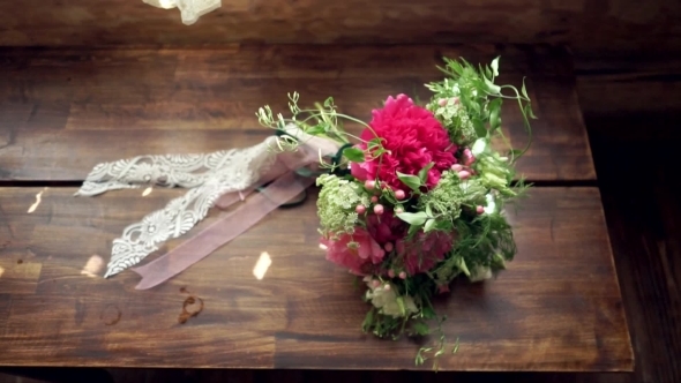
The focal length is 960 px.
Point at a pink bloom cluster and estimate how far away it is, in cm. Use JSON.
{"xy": [384, 243], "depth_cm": 101.7}
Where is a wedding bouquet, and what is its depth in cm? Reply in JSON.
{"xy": [365, 194], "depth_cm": 97.1}
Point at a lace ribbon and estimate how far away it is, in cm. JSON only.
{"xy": [201, 194], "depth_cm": 115.3}
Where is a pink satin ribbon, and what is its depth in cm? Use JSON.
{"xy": [238, 216], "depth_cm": 113.8}
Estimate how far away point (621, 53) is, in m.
1.38
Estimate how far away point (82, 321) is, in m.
1.08
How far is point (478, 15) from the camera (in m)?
1.28
